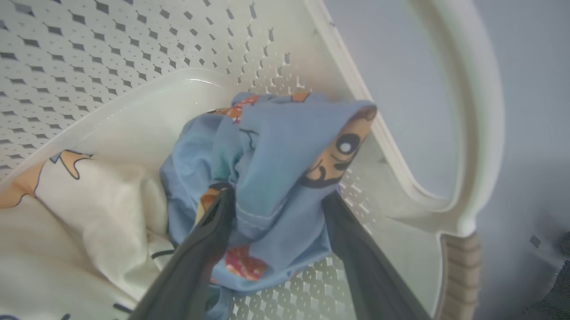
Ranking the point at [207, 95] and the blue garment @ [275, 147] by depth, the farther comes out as the point at [207, 95].
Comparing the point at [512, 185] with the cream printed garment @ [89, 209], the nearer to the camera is the cream printed garment @ [89, 209].
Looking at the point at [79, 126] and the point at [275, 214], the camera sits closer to the point at [275, 214].
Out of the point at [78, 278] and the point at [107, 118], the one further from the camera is the point at [107, 118].
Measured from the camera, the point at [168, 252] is 13.2 cm away.
